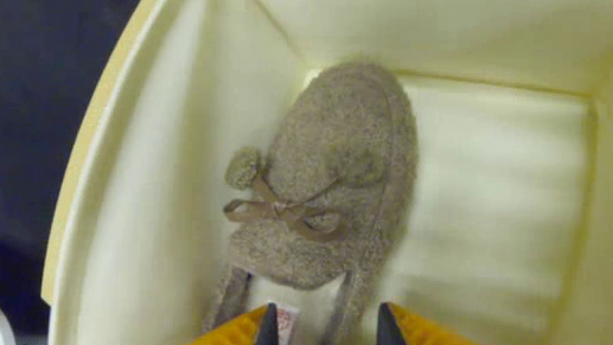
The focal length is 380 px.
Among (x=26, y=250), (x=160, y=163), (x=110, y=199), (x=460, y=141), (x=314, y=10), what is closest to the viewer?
(x=110, y=199)

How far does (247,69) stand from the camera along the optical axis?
0.194 m

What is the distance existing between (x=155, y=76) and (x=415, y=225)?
0.170m

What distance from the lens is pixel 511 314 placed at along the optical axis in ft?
0.615

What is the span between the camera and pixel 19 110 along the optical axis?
0.611 meters

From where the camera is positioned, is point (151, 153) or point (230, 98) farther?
point (230, 98)

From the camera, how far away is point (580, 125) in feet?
0.669

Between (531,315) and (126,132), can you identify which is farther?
(531,315)

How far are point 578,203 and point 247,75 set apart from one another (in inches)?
8.53

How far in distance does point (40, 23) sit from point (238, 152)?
68.5cm

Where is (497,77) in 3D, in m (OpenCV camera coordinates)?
(0.121, -0.068, 0.214)

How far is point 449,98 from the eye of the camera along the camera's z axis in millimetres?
238

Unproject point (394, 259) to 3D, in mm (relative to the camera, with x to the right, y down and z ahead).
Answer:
(51, 60, 220)

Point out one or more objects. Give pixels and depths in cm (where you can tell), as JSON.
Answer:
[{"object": "brown fuzzy shoe", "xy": [325, 183]}, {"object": "box floor", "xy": [504, 205], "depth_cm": 20.9}]

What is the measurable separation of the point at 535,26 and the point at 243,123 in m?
0.162

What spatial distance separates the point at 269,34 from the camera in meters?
0.203

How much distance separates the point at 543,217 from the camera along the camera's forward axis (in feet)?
0.654

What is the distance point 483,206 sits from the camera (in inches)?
8.39
